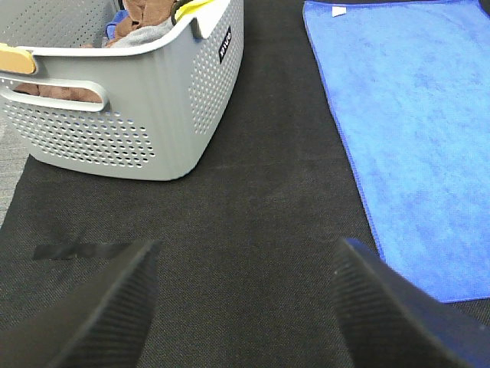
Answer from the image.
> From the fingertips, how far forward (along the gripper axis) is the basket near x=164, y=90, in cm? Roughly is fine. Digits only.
26
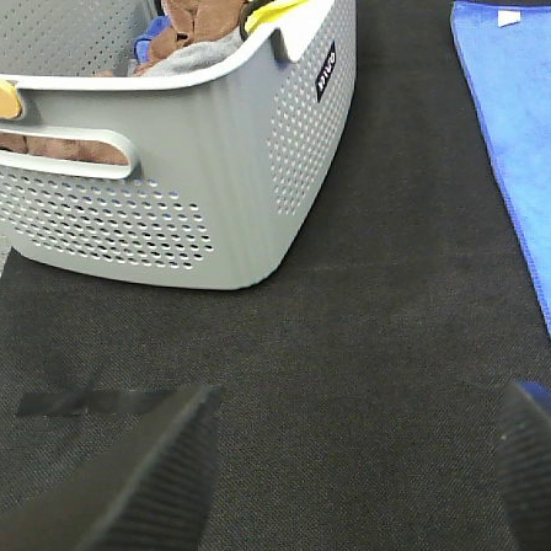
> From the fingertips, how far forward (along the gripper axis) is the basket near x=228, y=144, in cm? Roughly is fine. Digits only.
26
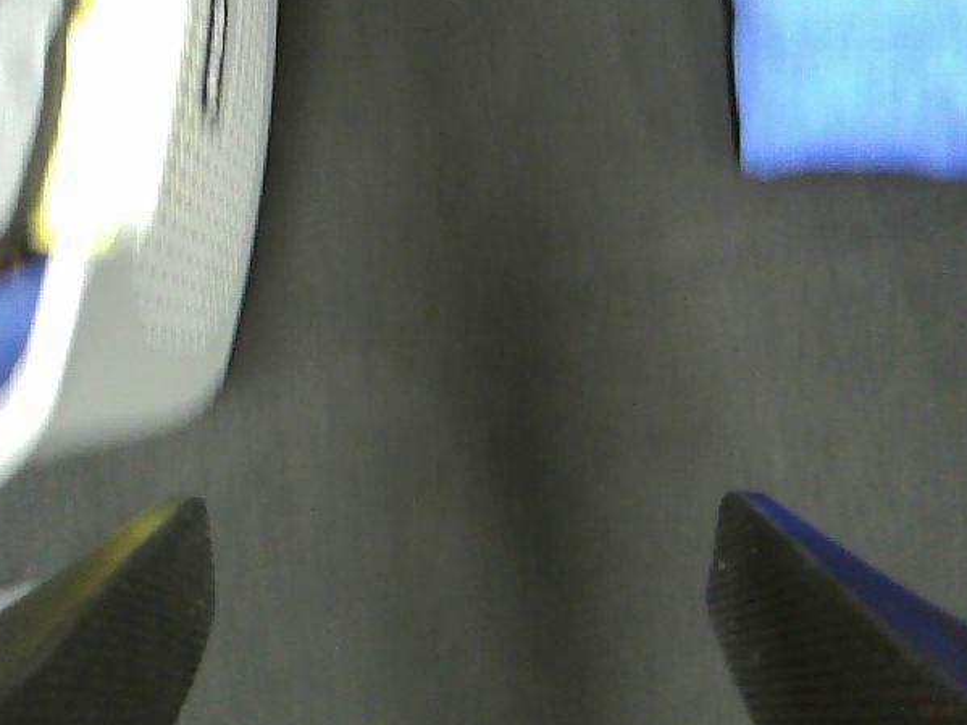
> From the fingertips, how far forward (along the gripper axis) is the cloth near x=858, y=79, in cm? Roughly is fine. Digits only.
29
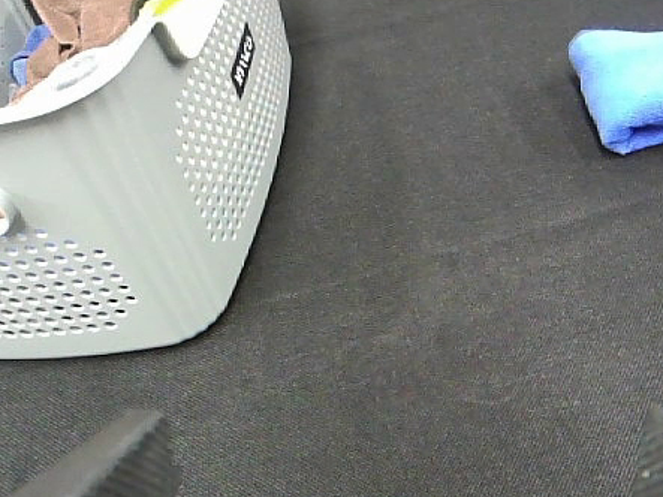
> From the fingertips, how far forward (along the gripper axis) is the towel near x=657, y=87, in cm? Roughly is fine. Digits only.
40
